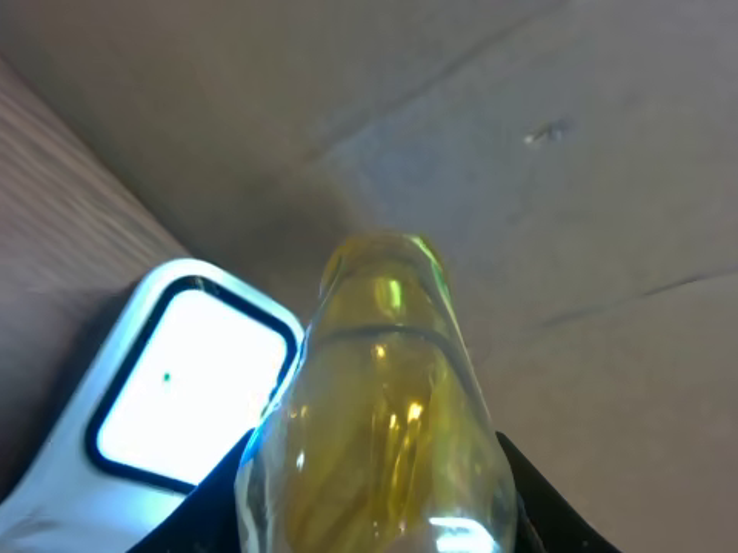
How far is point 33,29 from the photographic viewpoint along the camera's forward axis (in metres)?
0.284

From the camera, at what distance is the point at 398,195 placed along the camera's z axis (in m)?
0.261

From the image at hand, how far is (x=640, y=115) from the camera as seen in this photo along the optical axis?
196 millimetres

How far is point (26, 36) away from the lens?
0.288m

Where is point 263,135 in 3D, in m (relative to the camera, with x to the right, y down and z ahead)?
(-0.056, -0.076, 0.270)

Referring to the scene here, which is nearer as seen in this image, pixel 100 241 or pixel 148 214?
pixel 100 241

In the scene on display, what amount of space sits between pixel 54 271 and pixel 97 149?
8.6 centimetres

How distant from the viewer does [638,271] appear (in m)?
0.236

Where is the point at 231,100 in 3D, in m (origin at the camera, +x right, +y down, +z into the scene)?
(-0.072, -0.093, 0.264)

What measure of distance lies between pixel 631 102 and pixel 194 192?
0.801 ft

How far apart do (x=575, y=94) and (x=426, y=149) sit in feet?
0.233

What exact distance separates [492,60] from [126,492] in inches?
8.99

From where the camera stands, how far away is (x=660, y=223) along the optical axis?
21.9 cm

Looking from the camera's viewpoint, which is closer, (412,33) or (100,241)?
(412,33)

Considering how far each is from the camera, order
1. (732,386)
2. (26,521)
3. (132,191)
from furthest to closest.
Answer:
1. (132,191)
2. (732,386)
3. (26,521)

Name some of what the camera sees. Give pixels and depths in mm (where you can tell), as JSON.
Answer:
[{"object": "barcode scanner", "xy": [182, 390], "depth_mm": 214}, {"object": "yellow bottle", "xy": [382, 390]}]

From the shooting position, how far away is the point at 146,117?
0.953ft

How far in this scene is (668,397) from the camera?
10.80 inches
